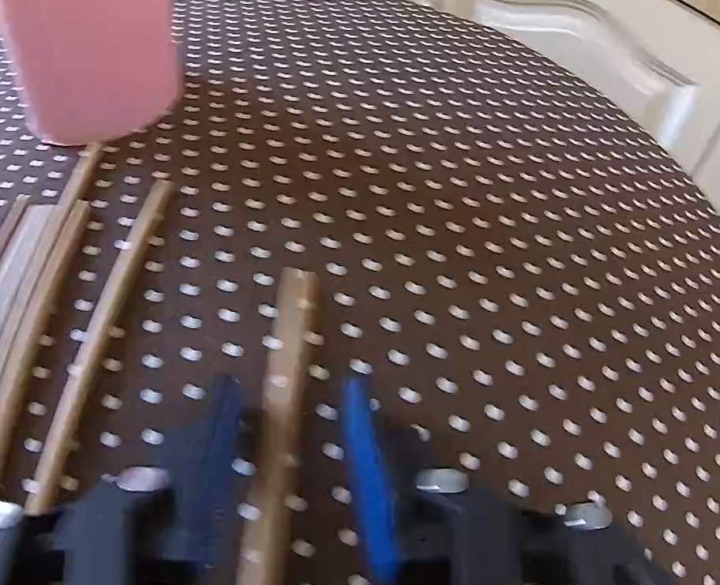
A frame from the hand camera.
What is the distance between the camera and the point at (369, 377)? Give it in centimeters. 13.6 centimeters
Which of the two, the point at (226, 288) or the point at (423, 545), is further from the camera? the point at (226, 288)
delta depth the point at (312, 262) vs the point at (159, 538)? Give it in centimeters. 9.3 centimeters
